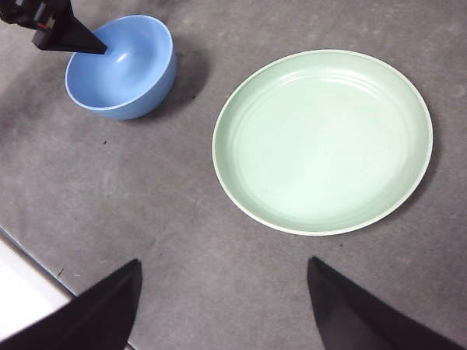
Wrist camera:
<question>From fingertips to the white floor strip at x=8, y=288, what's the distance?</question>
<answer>36.0 centimeters.</answer>
